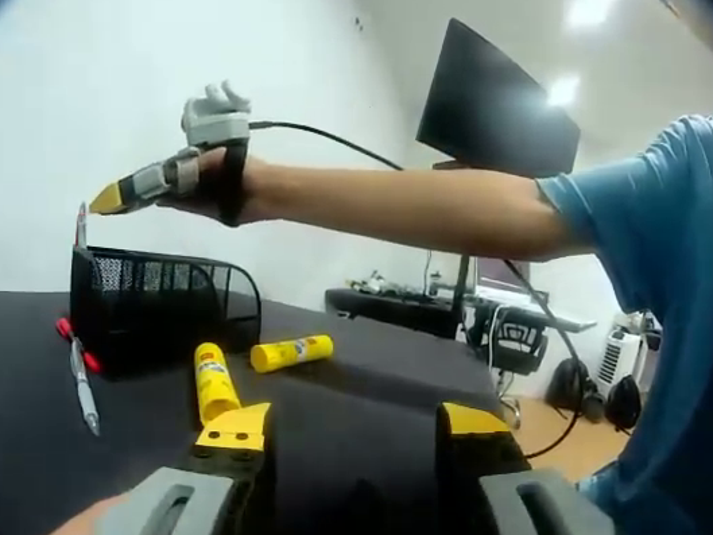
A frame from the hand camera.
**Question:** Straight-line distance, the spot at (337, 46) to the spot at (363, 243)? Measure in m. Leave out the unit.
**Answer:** 1.154

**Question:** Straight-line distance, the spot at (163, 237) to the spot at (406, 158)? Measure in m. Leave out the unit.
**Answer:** 2.135

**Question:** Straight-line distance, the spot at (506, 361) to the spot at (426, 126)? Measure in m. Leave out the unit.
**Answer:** 1.499

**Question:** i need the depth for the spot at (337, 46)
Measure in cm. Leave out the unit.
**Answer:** 110.5

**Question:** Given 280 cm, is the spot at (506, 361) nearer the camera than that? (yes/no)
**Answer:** yes

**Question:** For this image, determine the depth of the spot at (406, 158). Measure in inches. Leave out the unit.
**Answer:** 90.8

